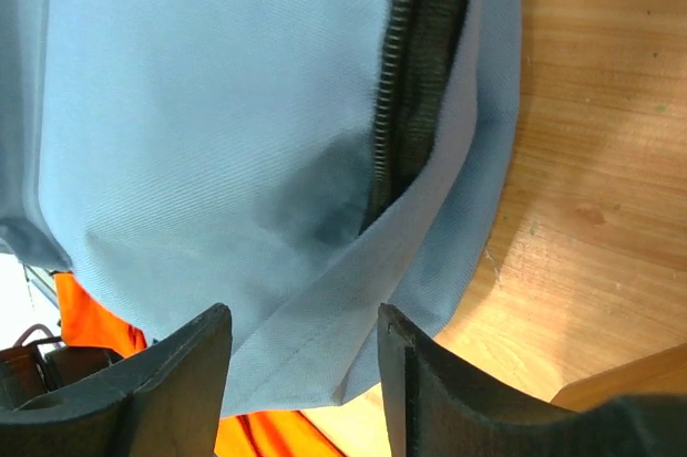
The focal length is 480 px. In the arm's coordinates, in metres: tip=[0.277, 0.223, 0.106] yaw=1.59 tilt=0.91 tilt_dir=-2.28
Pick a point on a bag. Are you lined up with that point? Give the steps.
Bag: at (211, 146)
Where the gripper would land if lowered straight down: (317, 308)
Error right in the image ~ -0.038 m
Error up in the image ~ 0.050 m
Image right, in the arm's axes = (cos(yaw), sin(yaw)) = (cos(1.59), sin(1.59)) = (-0.019, 1.000)
Image up, in the arm's axes = (-sin(yaw), cos(yaw)) = (-1.000, -0.019)
Move = error right * image right + error up * image up = -0.038 * (-0.019, 1.000) + 0.050 * (-1.000, -0.019) = (-0.049, -0.039) m
Target = tip + move = (0.277, 0.223) + (-0.049, -0.039) = (0.228, 0.184) m
Length of the move = sqrt((-0.049)**2 + (-0.039)**2) = 0.063 m
Lined up (within 0.02 m)? 0.063 >= 0.02, so no
